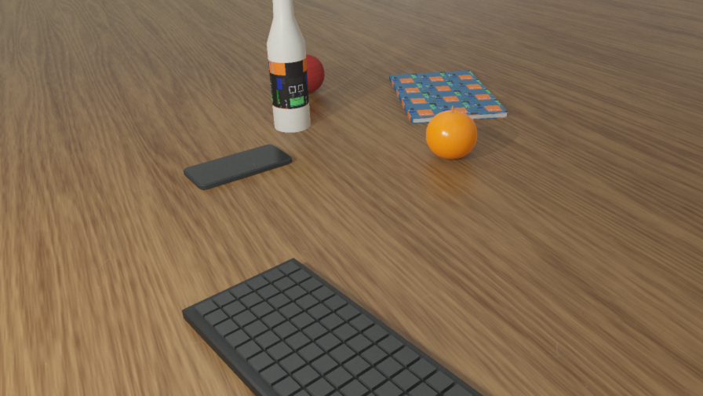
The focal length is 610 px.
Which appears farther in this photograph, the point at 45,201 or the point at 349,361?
the point at 45,201

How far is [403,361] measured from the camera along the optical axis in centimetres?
50.2

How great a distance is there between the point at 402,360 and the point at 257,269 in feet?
0.705

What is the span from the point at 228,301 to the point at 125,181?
35.6 cm

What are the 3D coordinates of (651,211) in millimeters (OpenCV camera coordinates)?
(364, 17, 735)

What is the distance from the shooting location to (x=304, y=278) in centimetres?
60.6

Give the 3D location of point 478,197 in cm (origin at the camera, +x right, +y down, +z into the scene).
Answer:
(16.3, -0.1, 77.8)

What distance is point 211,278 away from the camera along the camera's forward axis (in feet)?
2.099

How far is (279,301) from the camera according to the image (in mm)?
576

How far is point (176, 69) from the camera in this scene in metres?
1.317

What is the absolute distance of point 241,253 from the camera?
2.231ft

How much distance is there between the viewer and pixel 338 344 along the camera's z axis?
52.3cm

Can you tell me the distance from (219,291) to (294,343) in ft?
0.436

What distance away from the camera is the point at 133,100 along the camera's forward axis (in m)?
1.143

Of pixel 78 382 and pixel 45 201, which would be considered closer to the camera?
pixel 78 382

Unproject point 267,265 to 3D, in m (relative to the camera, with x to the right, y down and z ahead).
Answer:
(-0.091, 0.073, 0.658)

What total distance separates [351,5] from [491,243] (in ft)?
4.425

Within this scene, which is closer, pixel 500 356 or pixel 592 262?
pixel 500 356

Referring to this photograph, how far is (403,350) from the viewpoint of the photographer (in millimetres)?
513

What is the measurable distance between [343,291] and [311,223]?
141 mm

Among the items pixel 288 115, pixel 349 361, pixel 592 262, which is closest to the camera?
pixel 349 361

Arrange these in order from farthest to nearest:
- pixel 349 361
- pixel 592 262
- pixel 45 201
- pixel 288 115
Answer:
pixel 288 115
pixel 45 201
pixel 592 262
pixel 349 361

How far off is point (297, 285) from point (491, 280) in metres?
0.199
